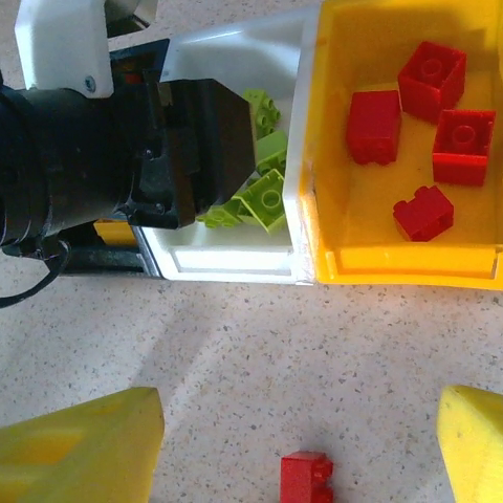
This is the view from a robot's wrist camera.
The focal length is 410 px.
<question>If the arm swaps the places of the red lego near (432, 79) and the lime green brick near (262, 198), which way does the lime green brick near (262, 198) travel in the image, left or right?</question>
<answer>right</answer>
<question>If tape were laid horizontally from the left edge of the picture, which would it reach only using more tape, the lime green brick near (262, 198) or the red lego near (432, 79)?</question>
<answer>the red lego</answer>
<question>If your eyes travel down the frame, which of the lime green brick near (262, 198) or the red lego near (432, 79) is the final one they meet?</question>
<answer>the lime green brick</answer>
